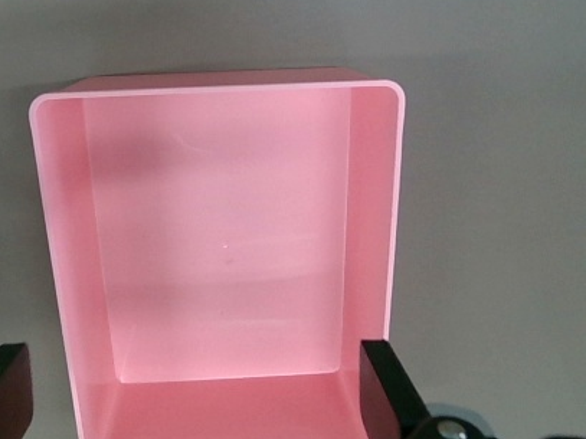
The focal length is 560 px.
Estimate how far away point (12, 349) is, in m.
0.147
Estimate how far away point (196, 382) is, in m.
0.542
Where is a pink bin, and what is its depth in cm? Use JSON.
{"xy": [221, 203], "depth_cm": 48.2}
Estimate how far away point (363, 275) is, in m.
0.450
